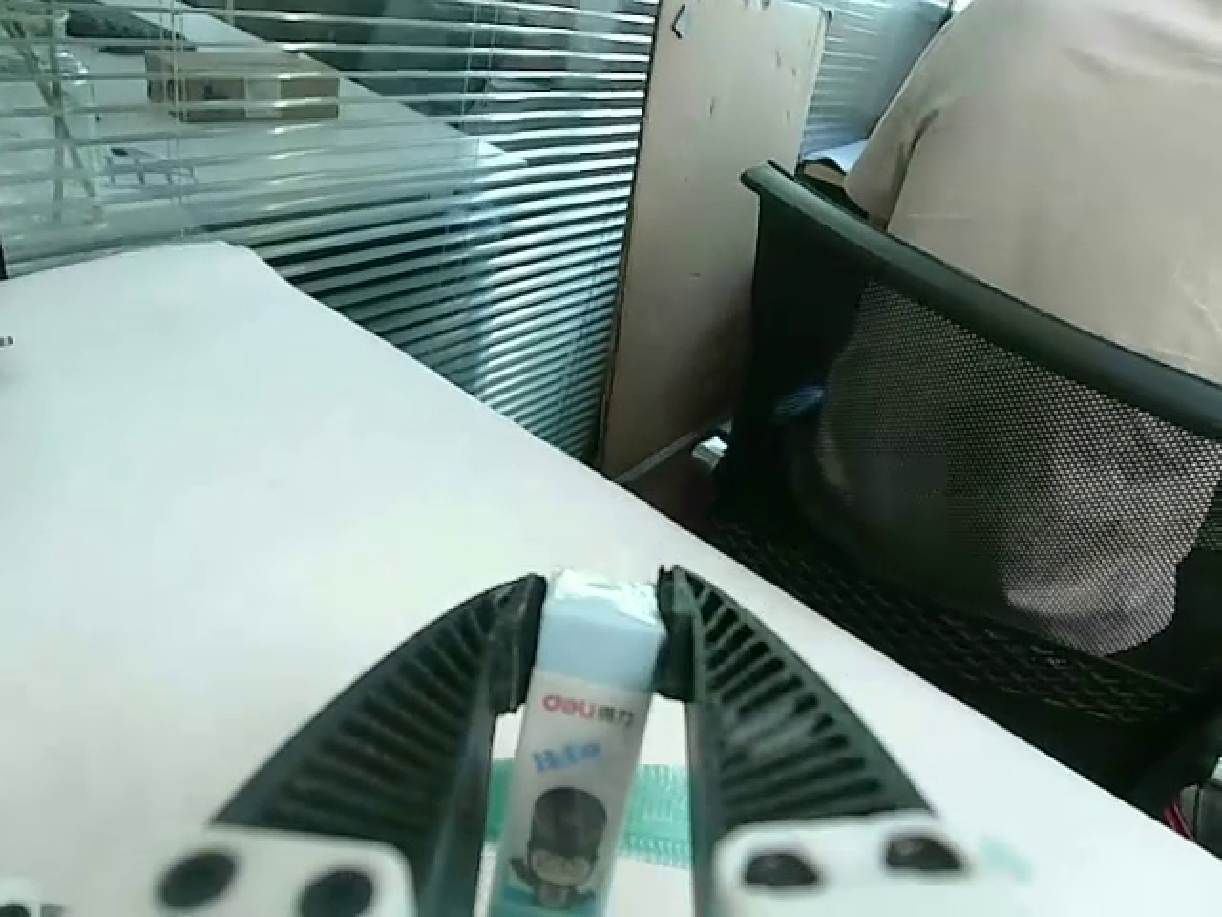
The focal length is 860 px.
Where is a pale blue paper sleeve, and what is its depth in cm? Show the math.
Location: (583, 757)
Edges: (518, 740), (638, 763)
Span in pixels = sqrt((638 - 518)^2 + (763 - 740)^2) = 122 px
Physical span ≈ 1.8 cm
Distance from the camera = focal length * physical span / span in pixels = 860 * 1.8 / 122 = 12.7 cm
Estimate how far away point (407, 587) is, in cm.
46.6
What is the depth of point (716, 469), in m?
0.811
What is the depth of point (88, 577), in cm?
42.0
